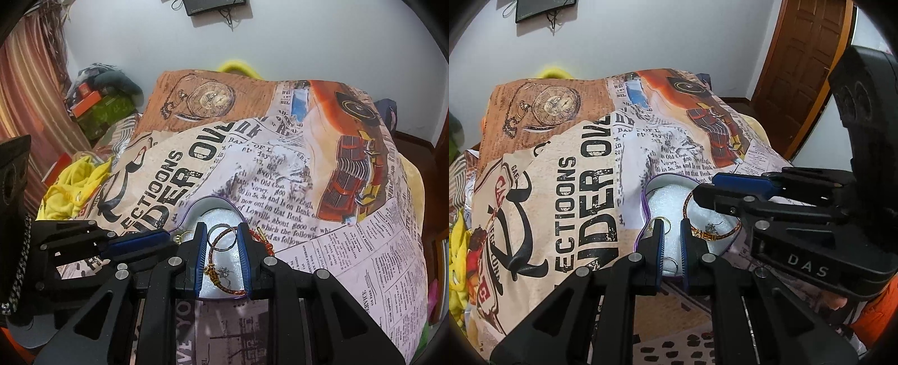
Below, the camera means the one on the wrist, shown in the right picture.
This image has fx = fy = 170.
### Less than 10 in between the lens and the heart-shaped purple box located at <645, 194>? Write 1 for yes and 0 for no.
1

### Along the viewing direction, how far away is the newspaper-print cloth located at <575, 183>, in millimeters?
About 174 mm.

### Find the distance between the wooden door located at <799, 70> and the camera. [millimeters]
About 1106 mm.

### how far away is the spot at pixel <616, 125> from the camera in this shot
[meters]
About 0.233 m.

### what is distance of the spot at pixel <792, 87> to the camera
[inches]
About 50.4 in.

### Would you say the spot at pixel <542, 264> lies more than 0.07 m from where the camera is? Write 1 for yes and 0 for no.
1

